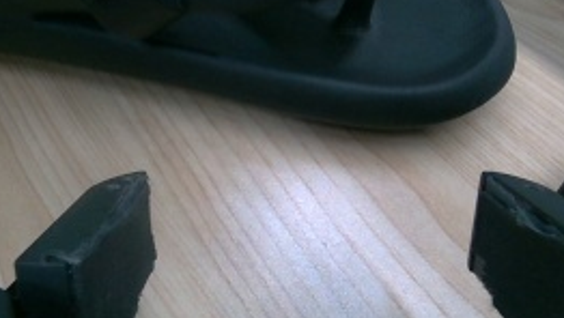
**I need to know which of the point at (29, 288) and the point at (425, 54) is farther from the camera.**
point at (425, 54)

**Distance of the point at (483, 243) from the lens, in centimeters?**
9.4

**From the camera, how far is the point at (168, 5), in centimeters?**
13.3

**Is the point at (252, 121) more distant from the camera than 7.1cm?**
Yes

